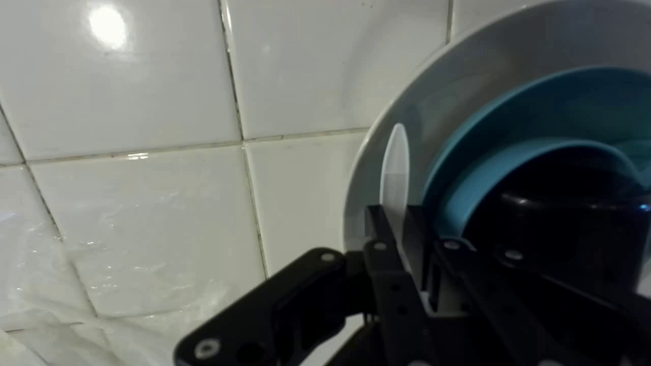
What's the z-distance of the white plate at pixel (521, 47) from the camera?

The white plate at pixel (521, 47) sits 18.0 cm from the camera.

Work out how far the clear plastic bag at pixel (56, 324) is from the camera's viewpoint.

Looking through the camera, the clear plastic bag at pixel (56, 324) is about 24.0 cm away.

